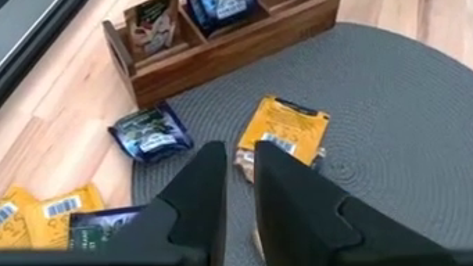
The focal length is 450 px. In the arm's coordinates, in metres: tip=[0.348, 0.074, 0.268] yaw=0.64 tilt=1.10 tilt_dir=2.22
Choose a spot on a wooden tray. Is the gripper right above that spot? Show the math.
Wooden tray: pixel (161, 76)
Spot straight below the gripper: below the image
Gap right in the image ≈ -0.054 m
Gap up in the image ≈ 0.240 m
Image right, in the arm's axes = (cos(yaw), sin(yaw)) = (cos(0.64), sin(0.64)) = (0.802, 0.597)
Image up, in the arm's axes = (-sin(yaw), cos(yaw)) = (-0.597, 0.802)
Move = gap right * image right + gap up * image up = -0.054 * (0.802, 0.597) + 0.240 * (-0.597, 0.802) = (-0.187, 0.160) m
New position = tip + move = (0.348, 0.074) + (-0.187, 0.160) = (0.161, 0.234) m
Length of the move = sqrt((-0.187)^2 + 0.160^2) = 0.246 m
Lined up (within 0.02 m)? 0.246 >= 0.02, so no
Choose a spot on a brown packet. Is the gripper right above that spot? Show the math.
Brown packet: pixel (151, 18)
Spot straight below the gripper: below the image
Gap right in the image ≈ -0.065 m
Gap up in the image ≈ 0.296 m
Image right, in the arm's axes = (cos(yaw), sin(yaw)) = (cos(0.64), sin(0.64)) = (0.802, 0.597)
Image up, in the arm's axes = (-sin(yaw), cos(yaw)) = (-0.597, 0.802)
Move = gap right * image right + gap up * image up = -0.065 * (0.802, 0.597) + 0.296 * (-0.597, 0.802) = (-0.229, 0.199) m
New position = tip + move = (0.348, 0.074) + (-0.229, 0.199) = (0.119, 0.273) m
Length of the move = sqrt((-0.229)^2 + 0.199^2) = 0.303 m
Lined up (within 0.02 m)? 0.303 >= 0.02, so no
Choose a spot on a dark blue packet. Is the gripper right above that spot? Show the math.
Dark blue packet: pixel (149, 132)
Spot straight below the gripper: below the image
Gap right in the image ≈ -0.065 m
Gap up in the image ≈ 0.192 m
Image right, in the arm's axes = (cos(yaw), sin(yaw)) = (cos(0.64), sin(0.64)) = (0.802, 0.597)
Image up, in the arm's axes = (-sin(yaw), cos(yaw)) = (-0.597, 0.802)
Move = gap right * image right + gap up * image up = -0.065 * (0.802, 0.597) + 0.192 * (-0.597, 0.802) = (-0.167, 0.115) m
New position = tip + move = (0.348, 0.074) + (-0.167, 0.115) = (0.181, 0.189) m
Length of the move = sqrt((-0.167)^2 + 0.115^2) = 0.203 m
Lined up (within 0.02 m)? 0.203 >= 0.02, so no
